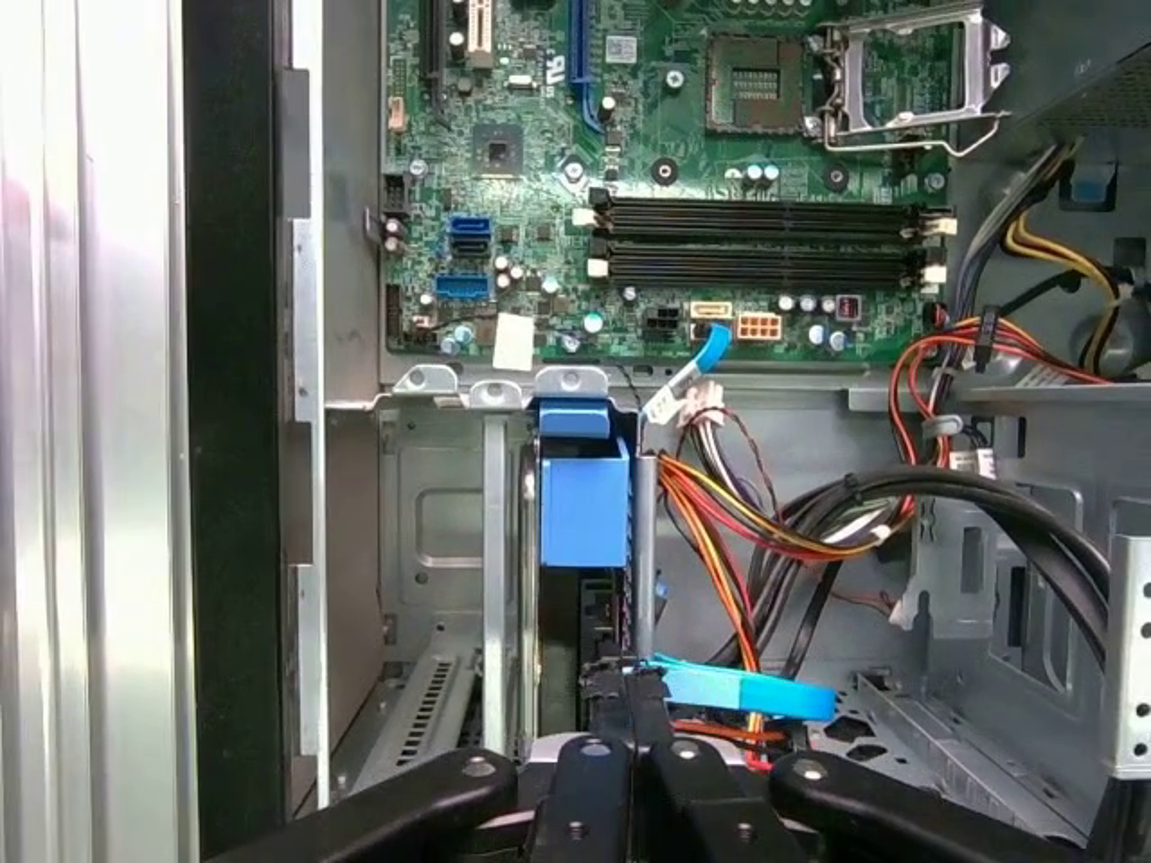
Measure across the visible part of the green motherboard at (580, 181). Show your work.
Actual span ~ 24.2 cm
Opposite edges: (382, 181), (946, 181)
Span in the image = 946 - 382 = 564 px
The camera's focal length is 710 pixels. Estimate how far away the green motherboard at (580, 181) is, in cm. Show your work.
Distance = focal length * actual span / span in the image = 710 * 24.2 / 564 = 30.5 cm
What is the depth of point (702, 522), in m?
0.263
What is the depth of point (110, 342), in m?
0.317
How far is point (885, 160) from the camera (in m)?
0.306
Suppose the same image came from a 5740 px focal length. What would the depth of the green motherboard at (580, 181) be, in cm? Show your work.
Distance = focal length * actual span / span in the image = 5740 * 24.2 / 564 = 246.3 cm
